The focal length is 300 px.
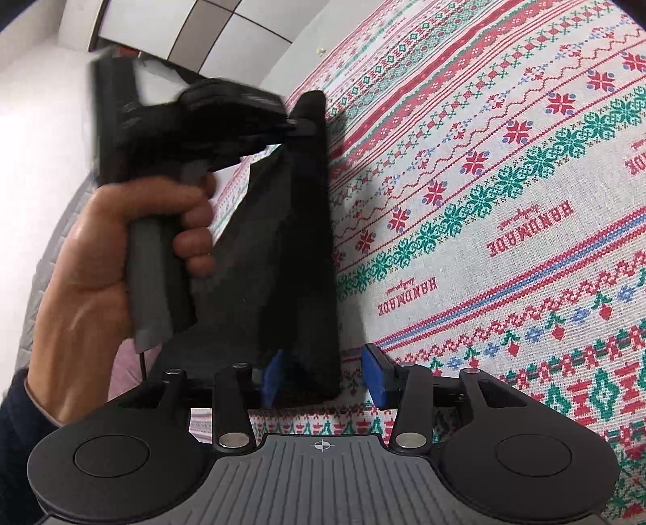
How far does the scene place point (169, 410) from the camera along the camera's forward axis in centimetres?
6.4

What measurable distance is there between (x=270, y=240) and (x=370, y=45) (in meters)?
0.26

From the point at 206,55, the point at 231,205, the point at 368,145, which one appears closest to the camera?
the point at 368,145

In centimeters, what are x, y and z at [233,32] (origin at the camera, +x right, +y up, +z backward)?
(-65.5, 173.4, -151.2)

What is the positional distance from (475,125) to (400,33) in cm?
19.0

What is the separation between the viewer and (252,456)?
5.2cm

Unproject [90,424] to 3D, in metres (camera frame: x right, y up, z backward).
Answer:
(-0.056, -0.034, -0.049)

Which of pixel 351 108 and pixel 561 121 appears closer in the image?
pixel 561 121

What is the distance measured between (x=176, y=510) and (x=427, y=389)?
0.234ft

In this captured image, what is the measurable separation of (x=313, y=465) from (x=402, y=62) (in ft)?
0.95

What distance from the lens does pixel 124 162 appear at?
0.459 ft

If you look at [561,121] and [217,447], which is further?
[561,121]

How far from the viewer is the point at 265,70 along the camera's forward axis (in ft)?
5.97

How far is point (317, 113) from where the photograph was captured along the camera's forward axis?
0.27 m

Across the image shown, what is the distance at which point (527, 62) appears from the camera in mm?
110

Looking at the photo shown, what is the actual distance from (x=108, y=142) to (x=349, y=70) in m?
0.28

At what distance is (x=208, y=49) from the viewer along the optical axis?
162.4 centimetres

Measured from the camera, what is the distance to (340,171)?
0.24 m

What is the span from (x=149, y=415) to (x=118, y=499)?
2.8cm

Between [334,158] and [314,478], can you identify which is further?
[334,158]

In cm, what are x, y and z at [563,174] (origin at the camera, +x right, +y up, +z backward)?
(10.4, 4.6, -9.6)

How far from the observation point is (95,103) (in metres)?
0.12

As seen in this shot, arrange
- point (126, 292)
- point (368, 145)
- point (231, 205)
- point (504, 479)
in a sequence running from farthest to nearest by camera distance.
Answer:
1. point (231, 205)
2. point (368, 145)
3. point (126, 292)
4. point (504, 479)
